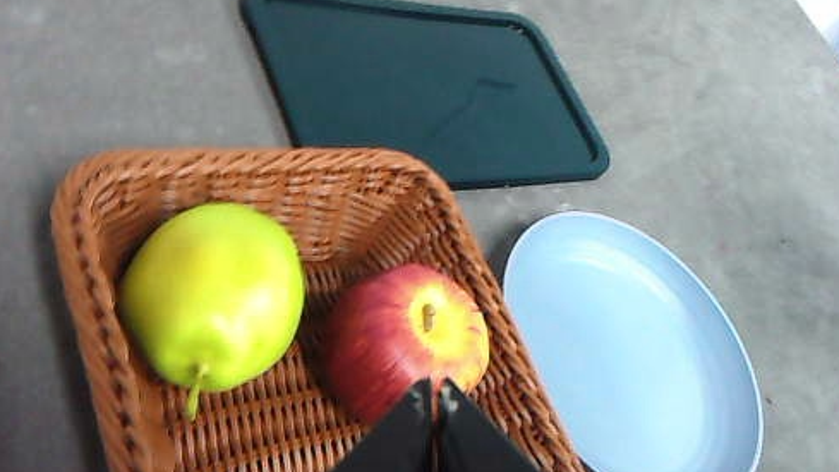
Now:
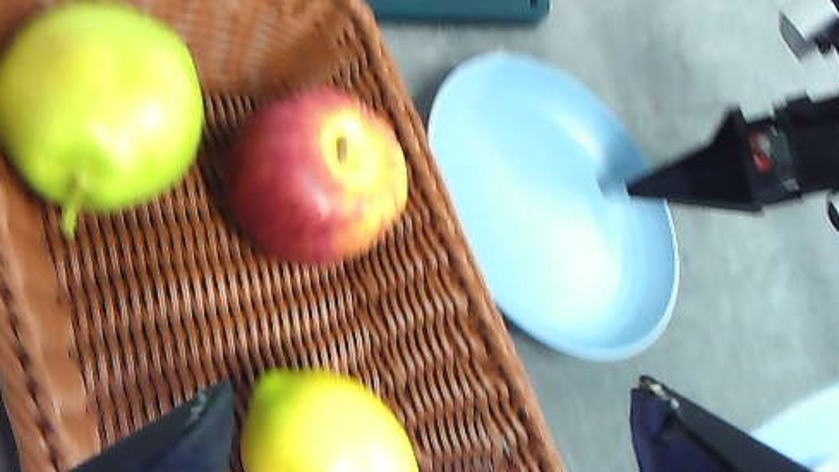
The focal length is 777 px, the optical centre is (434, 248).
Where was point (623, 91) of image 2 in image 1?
[688, 234]
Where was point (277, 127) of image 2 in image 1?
[369, 303]
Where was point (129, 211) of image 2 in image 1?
[237, 387]
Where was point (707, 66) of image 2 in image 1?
[770, 202]
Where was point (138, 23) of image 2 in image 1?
[250, 220]
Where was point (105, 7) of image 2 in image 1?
[224, 210]
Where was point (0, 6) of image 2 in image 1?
[132, 208]
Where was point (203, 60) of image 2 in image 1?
[300, 238]
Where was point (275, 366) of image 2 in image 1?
out of view
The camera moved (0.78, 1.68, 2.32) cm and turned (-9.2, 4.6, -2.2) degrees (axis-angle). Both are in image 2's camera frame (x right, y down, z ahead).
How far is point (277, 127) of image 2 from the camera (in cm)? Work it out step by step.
In image 1: (369, 303)
Lens distortion: small
Corrected for the turn = (369, 303) rotated by (9.2, -4.6, 2.2) degrees = (306, 174)
Disparity in y = 174 - 127 = 47 px
Pixels from centre = 174 - 248 = -74 px
Depth = (focal length * move down - pixels from centre * move ahead) / disparity = (777 * 1.68 - (-74) * 2.32) / 47 = (1305.36 - (-171.68)) / 47 = 1477.04 / 47 = 31.4 cm
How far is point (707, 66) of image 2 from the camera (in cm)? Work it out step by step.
In image 1: (770, 202)
Lens distortion: small
Corrected for the turn = (770, 202) rotated by (9.2, -4.6, 2.2) degrees = (708, 90)
Disparity in y = 90 - 66 = 24 px
Pixels from centre = 90 - 248 = -158 px
Depth = (focal length * move down - pixels from centre * move ahead) / disparity = (777 * 1.68 - (-158) * 2.32) / 24 = (1305.36 - (-366.56)) / 24 = 1671.92 / 24 = 69.7 cm
